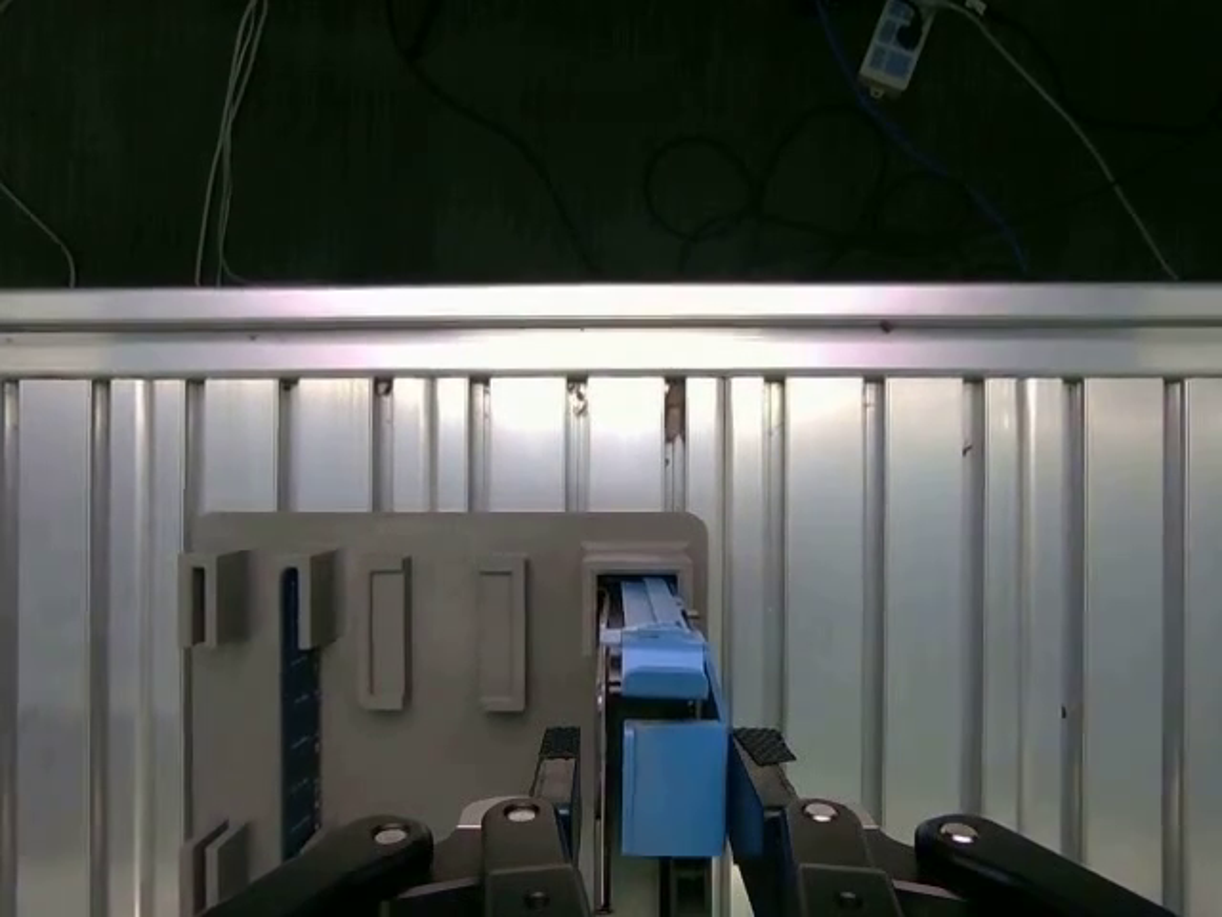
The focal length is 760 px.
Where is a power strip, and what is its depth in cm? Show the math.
Position in the image: (888, 65)
Opposite edges: (872, 39), (919, 57)
Span in the image = sqrt((919 - 872)^2 + (57 - 39)^2) = 50 px
Real span ≈ 7.3 cm
Distance from the camera = focal length * real span / span in the image = 760 * 7.3 / 50 = 111.0 cm
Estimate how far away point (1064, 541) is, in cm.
30.5
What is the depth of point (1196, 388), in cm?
30.1
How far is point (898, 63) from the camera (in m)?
1.112
